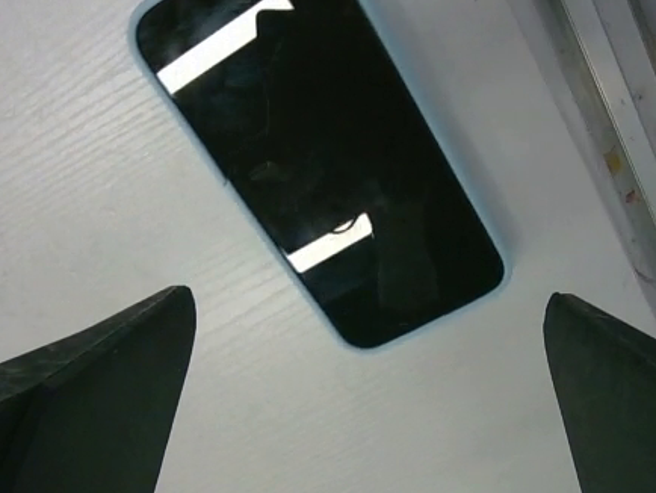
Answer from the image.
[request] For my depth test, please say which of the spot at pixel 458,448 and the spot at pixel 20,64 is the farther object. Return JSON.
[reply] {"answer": "spot at pixel 458,448"}
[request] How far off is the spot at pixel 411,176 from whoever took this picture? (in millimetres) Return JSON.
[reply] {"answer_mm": 208}
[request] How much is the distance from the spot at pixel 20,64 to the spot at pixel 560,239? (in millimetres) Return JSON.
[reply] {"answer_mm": 205}
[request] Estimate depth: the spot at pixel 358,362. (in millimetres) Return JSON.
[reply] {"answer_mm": 255}
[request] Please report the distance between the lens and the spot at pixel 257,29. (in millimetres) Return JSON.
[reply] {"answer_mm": 191}
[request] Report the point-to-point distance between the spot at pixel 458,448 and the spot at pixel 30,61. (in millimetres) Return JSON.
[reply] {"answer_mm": 234}
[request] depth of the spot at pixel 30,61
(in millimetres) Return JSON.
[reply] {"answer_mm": 208}
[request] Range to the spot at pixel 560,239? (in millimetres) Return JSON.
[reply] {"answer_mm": 226}
